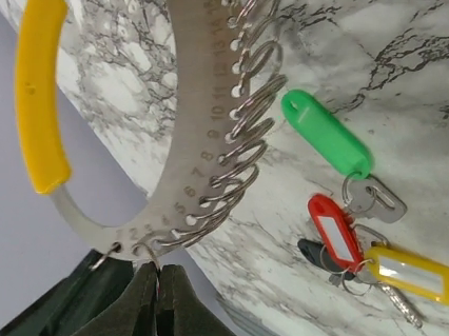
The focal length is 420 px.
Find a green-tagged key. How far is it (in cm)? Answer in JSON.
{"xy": [307, 116], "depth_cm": 17.3}
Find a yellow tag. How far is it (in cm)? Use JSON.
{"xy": [409, 272], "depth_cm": 18.9}
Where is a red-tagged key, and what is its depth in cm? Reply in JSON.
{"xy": [330, 219], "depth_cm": 21.4}
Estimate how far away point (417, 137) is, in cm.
14.0
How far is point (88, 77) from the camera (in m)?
0.40
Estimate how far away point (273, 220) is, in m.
0.29
